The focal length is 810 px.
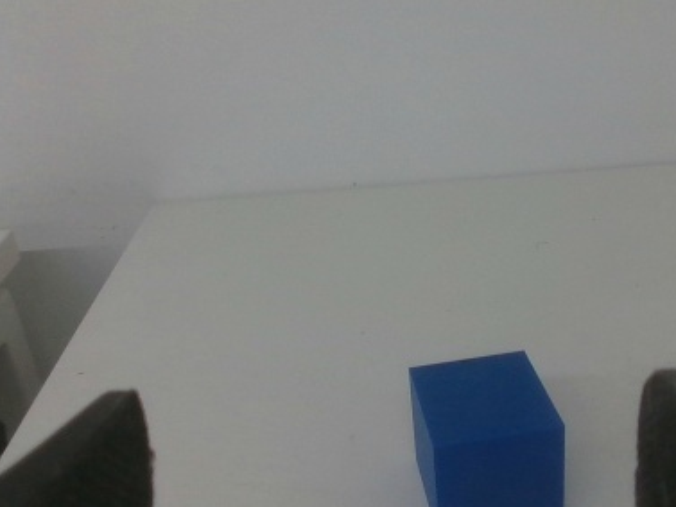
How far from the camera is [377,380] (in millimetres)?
422

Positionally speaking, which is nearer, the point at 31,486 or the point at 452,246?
the point at 31,486

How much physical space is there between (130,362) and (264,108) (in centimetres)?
24.6

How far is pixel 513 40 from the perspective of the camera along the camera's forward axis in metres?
0.590

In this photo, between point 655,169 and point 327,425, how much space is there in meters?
0.368

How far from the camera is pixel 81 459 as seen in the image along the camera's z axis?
9.7 cm

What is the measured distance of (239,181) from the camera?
66.3 centimetres

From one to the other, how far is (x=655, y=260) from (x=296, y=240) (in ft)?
0.800

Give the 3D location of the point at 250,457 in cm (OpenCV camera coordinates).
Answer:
(-4.1, 9.5, 38.2)

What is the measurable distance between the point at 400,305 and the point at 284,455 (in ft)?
0.451

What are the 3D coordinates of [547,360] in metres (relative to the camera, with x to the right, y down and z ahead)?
(0.109, 0.056, 0.418)

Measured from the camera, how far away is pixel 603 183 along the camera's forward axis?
606mm

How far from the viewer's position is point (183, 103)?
0.633 meters

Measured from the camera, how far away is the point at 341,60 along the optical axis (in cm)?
60.7

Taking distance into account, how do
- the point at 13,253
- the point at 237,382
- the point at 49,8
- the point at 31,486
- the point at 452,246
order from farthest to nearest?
1. the point at 13,253
2. the point at 49,8
3. the point at 452,246
4. the point at 237,382
5. the point at 31,486

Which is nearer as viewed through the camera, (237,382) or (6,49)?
(237,382)

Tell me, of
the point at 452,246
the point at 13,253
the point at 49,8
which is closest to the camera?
the point at 452,246

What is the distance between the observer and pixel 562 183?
2.021 feet

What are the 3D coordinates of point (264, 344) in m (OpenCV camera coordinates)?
(-0.042, 0.052, 0.466)

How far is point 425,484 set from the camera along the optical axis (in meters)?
0.330

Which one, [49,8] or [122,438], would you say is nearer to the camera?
[122,438]

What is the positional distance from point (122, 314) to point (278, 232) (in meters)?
0.135

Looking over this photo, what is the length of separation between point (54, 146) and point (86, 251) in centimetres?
9.7
